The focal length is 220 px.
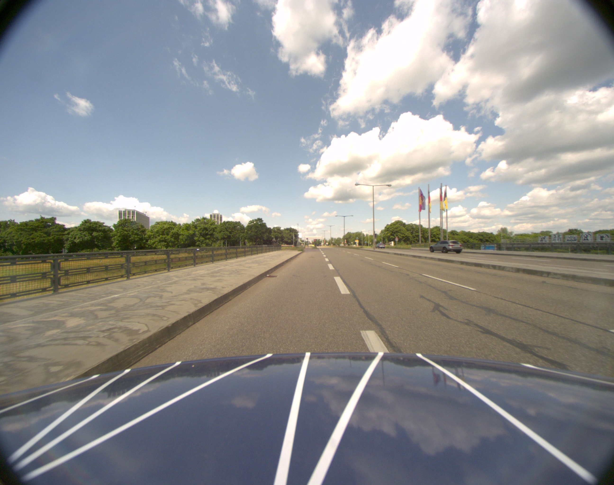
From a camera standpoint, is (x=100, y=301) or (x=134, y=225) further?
(x=134, y=225)

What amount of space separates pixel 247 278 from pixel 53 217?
102437 millimetres

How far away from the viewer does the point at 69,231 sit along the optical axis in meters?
71.3

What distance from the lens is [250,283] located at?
812 cm

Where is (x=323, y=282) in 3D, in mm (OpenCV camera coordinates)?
(659, 1575, 9094)

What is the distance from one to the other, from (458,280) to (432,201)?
68.6 metres

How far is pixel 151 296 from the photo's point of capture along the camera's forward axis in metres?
6.11

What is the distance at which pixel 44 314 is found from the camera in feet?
15.0

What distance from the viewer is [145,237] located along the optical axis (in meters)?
76.9

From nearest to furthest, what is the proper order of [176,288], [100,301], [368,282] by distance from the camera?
[100,301], [176,288], [368,282]

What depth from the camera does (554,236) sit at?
138ft

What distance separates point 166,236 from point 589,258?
89593 mm

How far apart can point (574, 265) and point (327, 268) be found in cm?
1550

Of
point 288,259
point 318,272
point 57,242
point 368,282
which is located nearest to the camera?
point 368,282

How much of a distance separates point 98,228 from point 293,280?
310ft

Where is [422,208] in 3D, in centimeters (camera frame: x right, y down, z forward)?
(3691, -1183, 6997)

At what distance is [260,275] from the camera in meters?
10.1

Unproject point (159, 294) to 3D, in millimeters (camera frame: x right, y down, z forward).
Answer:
(-4369, 1473, 6338)

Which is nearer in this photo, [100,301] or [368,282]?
[100,301]

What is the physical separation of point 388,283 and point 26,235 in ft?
342

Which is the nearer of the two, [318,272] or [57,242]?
[318,272]

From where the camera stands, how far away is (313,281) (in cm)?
928

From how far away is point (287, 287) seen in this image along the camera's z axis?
816 cm
